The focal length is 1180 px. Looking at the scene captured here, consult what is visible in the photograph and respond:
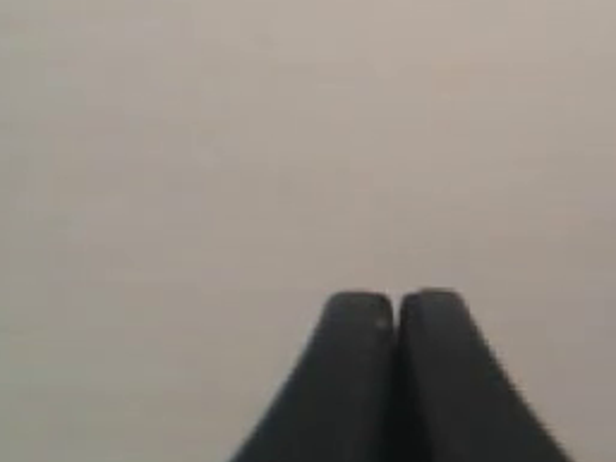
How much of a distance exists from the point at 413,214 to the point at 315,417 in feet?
1.093

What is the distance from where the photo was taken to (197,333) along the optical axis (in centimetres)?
38.1

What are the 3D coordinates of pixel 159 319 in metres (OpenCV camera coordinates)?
(-0.047, 0.027, 0.387)

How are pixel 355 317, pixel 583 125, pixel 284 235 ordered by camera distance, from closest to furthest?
pixel 355 317 < pixel 284 235 < pixel 583 125

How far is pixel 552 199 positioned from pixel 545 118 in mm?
51

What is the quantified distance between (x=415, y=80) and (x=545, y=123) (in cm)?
5.9

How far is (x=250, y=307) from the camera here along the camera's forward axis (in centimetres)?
39.0

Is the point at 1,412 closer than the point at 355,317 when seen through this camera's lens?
No

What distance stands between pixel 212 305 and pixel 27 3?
0.707 feet

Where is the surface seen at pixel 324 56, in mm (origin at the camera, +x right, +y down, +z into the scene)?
(7, -74, 502)

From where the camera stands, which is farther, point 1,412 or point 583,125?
point 583,125

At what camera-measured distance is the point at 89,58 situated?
50.1 cm

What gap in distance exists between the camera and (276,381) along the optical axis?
1.204ft

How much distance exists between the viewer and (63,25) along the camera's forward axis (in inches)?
20.57

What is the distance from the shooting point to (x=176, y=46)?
20.03 inches

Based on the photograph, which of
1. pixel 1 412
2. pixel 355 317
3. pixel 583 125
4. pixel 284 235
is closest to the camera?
pixel 355 317

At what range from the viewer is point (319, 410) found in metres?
0.094

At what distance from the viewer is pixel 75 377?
0.370 meters

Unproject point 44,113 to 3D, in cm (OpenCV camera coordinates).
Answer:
(-10.3, -4.6, 47.1)

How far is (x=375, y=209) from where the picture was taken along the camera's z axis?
42.6 centimetres

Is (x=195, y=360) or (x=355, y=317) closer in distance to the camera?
(x=355, y=317)

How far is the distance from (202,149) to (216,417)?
0.128 m

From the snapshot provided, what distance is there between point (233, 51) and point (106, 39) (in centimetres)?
5.6
